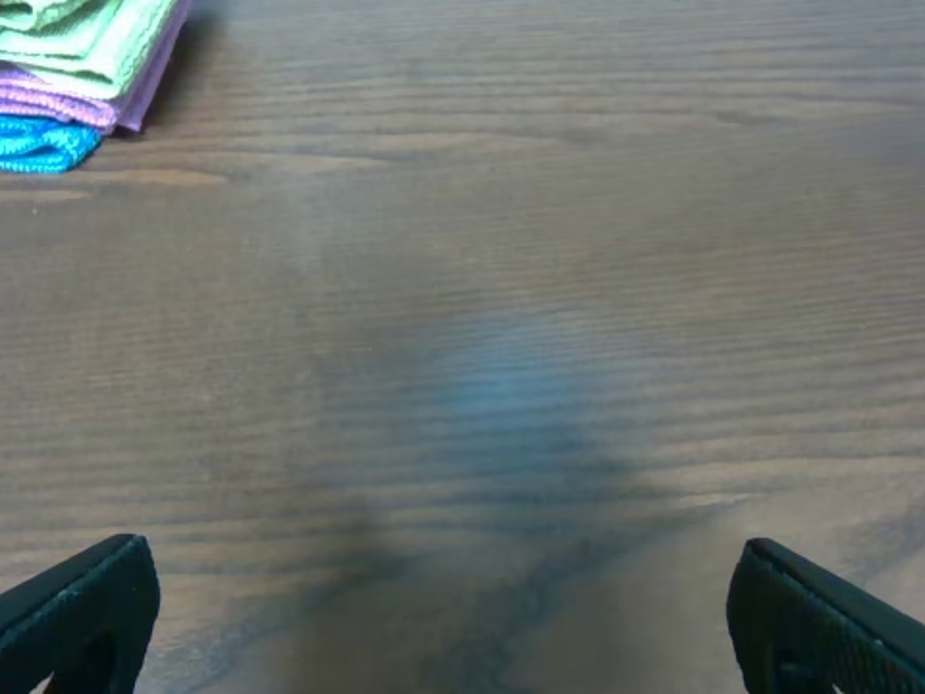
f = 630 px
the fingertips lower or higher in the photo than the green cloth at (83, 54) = lower
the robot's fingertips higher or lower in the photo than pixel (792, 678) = higher
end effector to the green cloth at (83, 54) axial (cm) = 21.2
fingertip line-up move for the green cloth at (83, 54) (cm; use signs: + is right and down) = (-14.6, -6.9)
